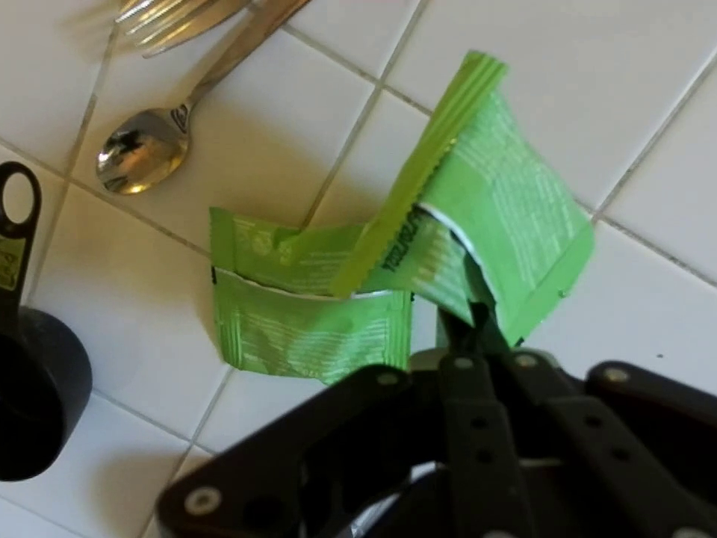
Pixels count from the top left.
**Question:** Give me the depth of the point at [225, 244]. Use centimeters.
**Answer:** 25.5

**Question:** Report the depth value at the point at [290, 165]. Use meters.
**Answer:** 0.255

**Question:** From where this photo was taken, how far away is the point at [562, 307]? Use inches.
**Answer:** 10.2

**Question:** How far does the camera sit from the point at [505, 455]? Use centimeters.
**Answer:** 8.9

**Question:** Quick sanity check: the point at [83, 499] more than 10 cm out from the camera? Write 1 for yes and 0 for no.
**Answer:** 1

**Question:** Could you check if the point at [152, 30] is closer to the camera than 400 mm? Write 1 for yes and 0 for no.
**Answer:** 1

